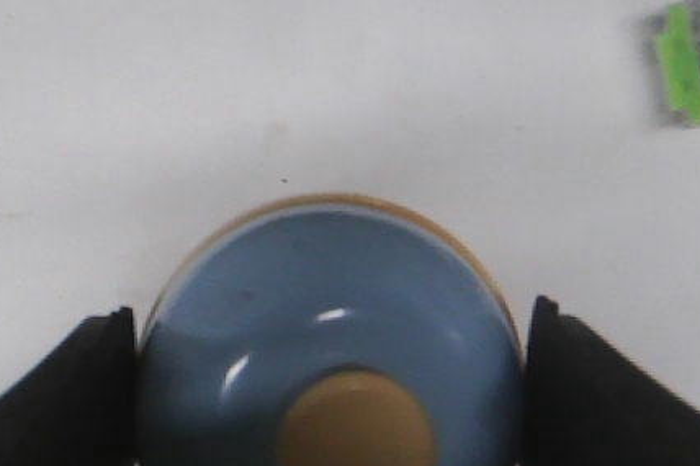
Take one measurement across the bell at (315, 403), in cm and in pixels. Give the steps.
Physical size ≈ 5.0 cm
Opposite edges: (138, 403), (519, 403)
Size in pixels = 519 - 138 = 381 px
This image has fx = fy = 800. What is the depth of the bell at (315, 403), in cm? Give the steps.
Distance = focal length × physical size / size in pixels = 800 × 5.0 / 381 = 10.5 cm
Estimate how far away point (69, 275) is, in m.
0.22
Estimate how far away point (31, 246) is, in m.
0.22
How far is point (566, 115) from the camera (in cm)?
24.1
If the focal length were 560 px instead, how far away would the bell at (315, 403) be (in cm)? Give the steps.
Distance = focal length × physical size / size in pixels = 560 × 5.0 / 381 = 7.3 cm
